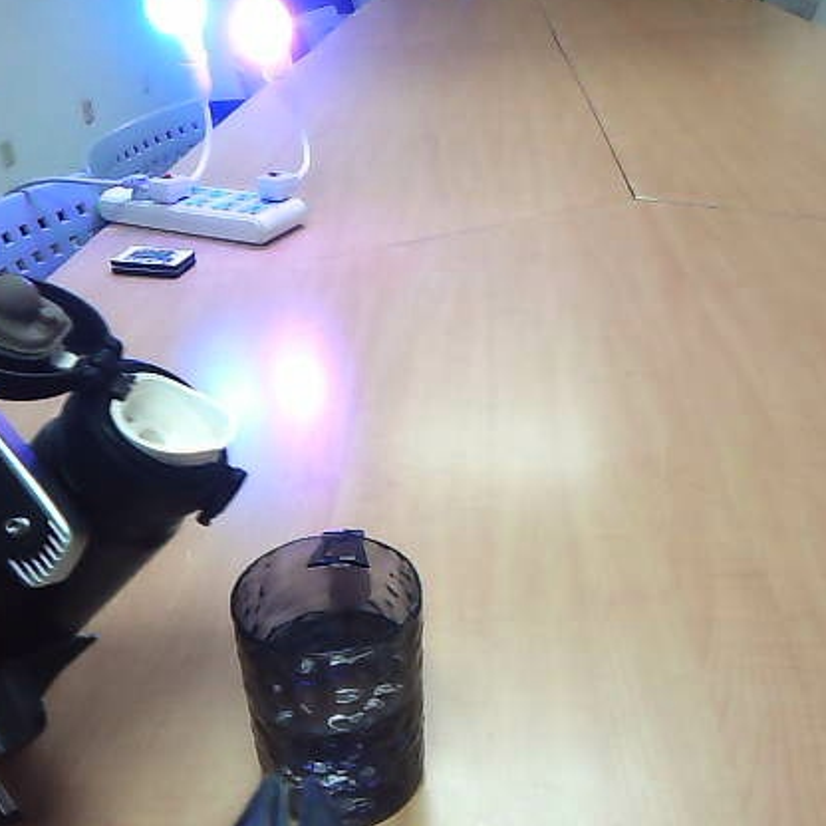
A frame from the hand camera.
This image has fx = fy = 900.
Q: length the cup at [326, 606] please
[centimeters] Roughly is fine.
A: 12 cm
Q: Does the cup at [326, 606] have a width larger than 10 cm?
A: no
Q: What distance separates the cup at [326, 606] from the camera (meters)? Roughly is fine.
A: 0.40 m
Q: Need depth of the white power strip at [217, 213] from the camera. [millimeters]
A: 1122 mm
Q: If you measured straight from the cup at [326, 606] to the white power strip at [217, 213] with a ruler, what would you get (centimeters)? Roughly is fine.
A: 82 cm
